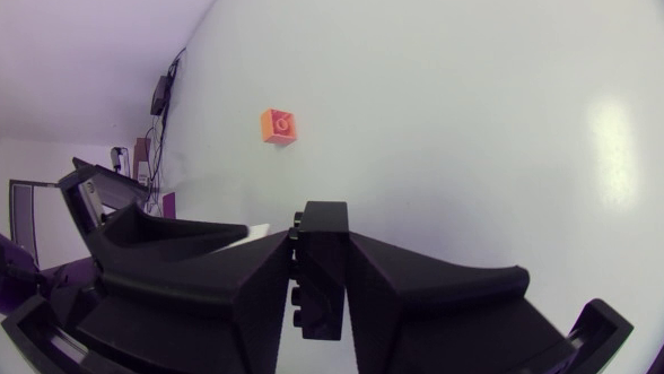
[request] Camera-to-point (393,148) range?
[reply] Measured from the camera, point (393,148) is 18.8 cm away.
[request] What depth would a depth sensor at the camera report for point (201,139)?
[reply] The camera depth at point (201,139) is 49.6 cm.
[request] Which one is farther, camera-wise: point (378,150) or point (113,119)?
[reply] Of the pair point (378,150) and point (113,119), the one farther out is point (113,119).
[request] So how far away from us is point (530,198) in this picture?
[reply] In this image, the depth of point (530,198) is roughly 12.0 cm.
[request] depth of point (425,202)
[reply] The distance from the camera to point (425,202) comes out to 17.1 cm.
